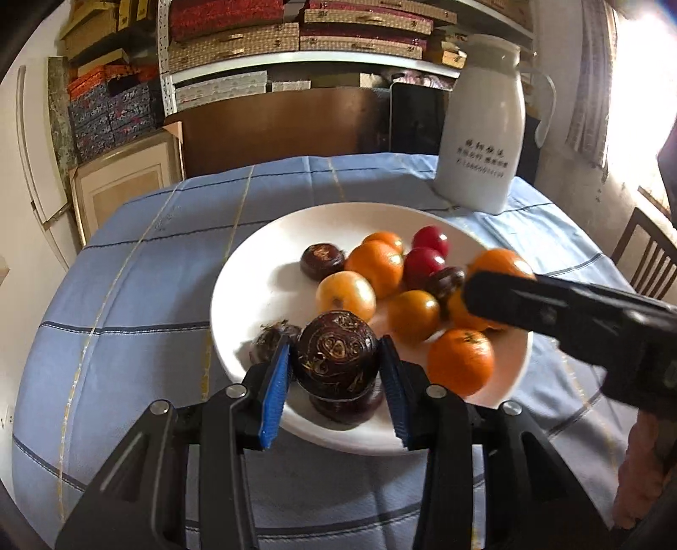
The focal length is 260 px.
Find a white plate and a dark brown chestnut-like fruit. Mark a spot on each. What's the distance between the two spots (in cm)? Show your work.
White plate: at (262, 287), depth ≈ 22.1 cm
Dark brown chestnut-like fruit: at (323, 260), depth ≈ 22.4 cm
Gap across the image ≈ 5.8 cm
Depth gap = 22.4 − 22.1 = 0.3 cm
Total distance = √(gap across the image² + depth gap²) = √(5.8² + 0.3²) = 5.8 cm
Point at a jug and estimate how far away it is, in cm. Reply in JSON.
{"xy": [482, 134], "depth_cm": 29.0}
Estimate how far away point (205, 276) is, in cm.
25.0
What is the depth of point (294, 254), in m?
0.26
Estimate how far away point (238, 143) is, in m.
0.90
